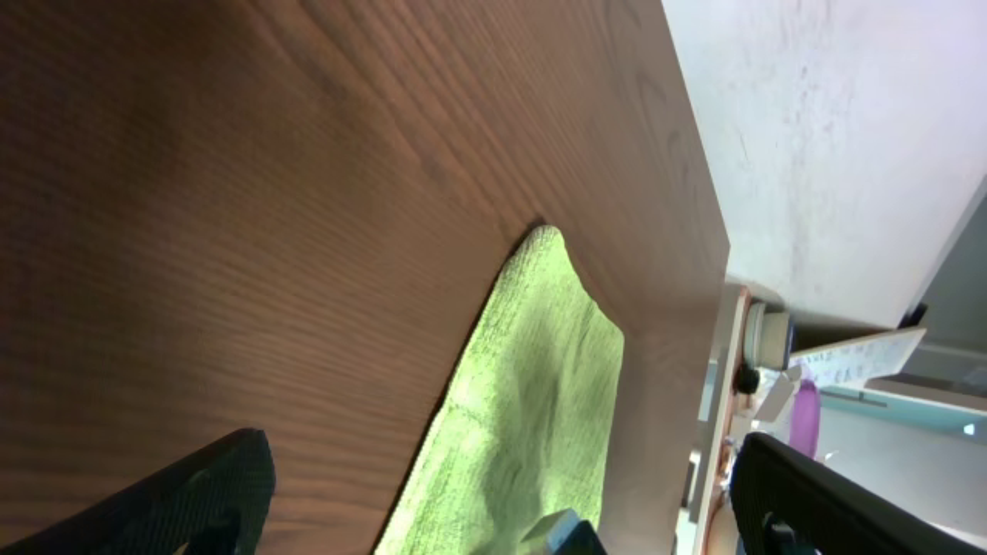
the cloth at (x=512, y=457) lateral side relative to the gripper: right
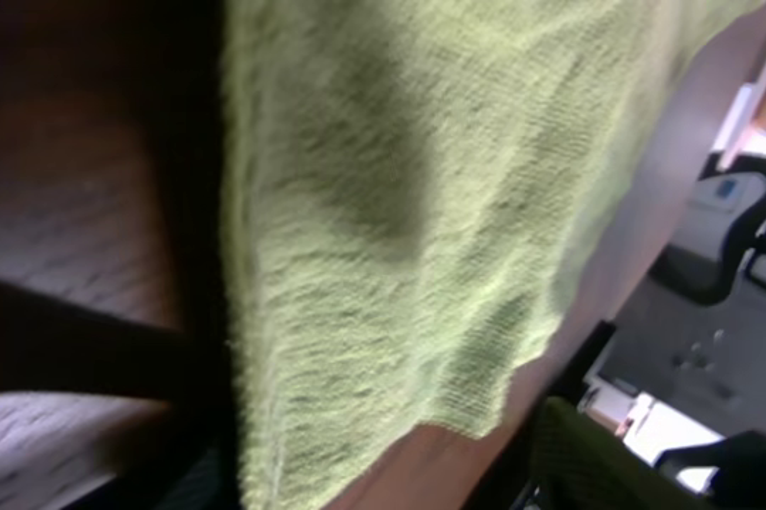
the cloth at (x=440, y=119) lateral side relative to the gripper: right
